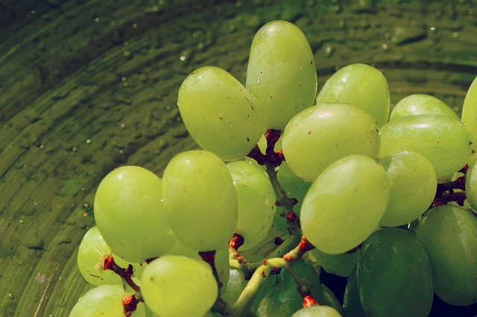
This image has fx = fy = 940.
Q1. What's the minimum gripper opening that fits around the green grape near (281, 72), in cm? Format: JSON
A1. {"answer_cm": 1.6}

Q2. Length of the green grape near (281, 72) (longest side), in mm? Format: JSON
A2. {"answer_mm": 25}

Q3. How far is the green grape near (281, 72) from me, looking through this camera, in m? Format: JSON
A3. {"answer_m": 0.217}

